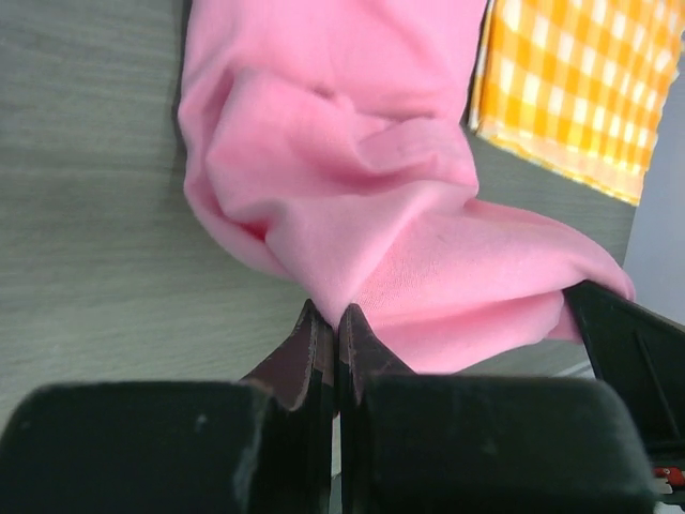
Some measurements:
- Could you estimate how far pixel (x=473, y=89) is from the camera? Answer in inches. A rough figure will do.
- 13in
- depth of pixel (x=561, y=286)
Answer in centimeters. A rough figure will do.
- 21cm
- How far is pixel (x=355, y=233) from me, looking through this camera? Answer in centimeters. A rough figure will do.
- 14cm
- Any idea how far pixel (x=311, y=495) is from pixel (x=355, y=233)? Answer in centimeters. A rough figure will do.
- 9cm
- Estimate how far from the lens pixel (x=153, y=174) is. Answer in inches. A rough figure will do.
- 8in
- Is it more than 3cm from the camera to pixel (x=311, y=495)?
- Yes
